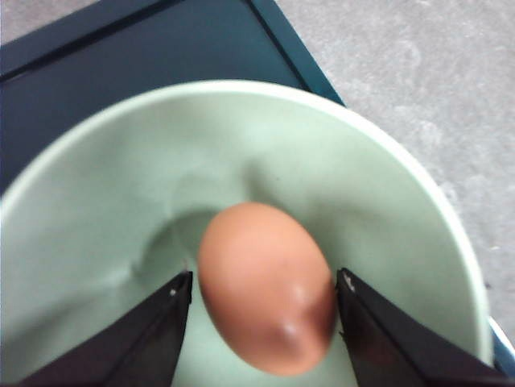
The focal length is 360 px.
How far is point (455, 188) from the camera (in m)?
0.174
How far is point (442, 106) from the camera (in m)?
0.181
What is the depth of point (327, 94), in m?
0.166
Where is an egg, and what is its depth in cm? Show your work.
Pixel: (265, 278)
Opposite edges: (228, 208), (308, 369)
Span in the image = √((308 - 228)² + (369 - 208)²) = 180 px
Physical span ≈ 5.5 cm
Depth = focal length · physical span / span in the image = 360 · 5.5 / 180 = 11.0 cm
